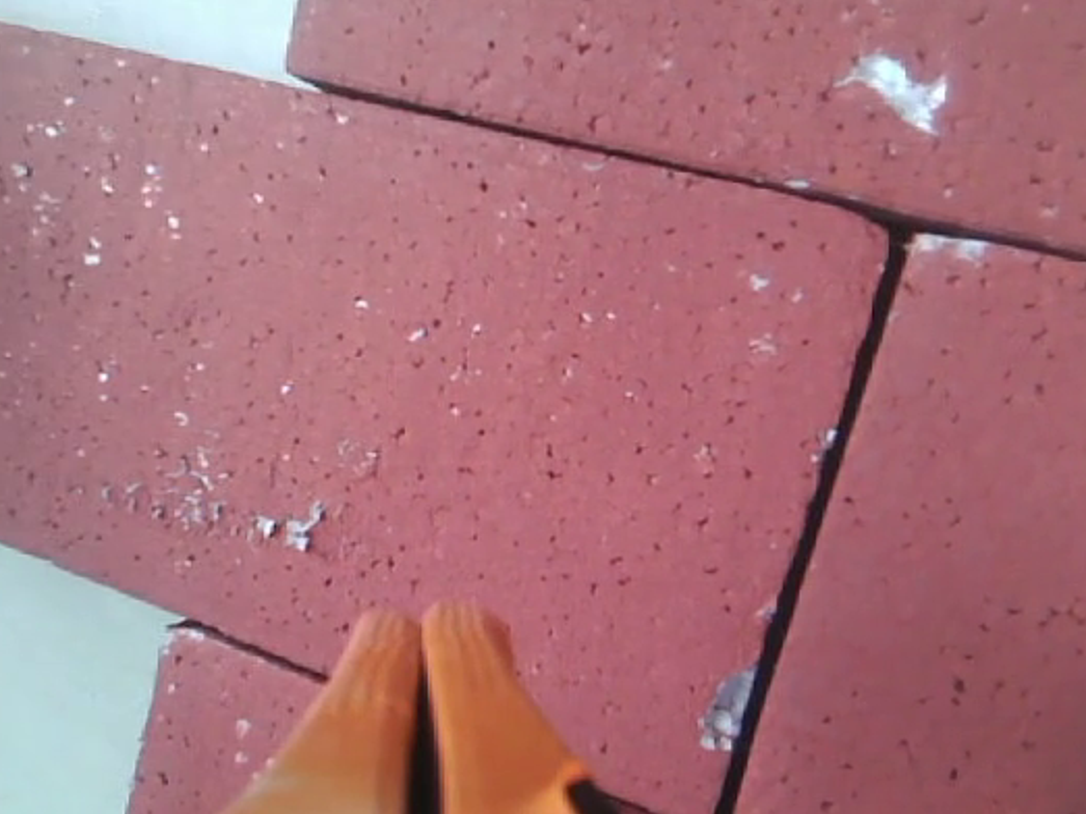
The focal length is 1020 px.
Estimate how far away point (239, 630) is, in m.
0.227
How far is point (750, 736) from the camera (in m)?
0.192
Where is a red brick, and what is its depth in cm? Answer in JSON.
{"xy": [551, 372], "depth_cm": 20.0}
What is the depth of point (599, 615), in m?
0.200
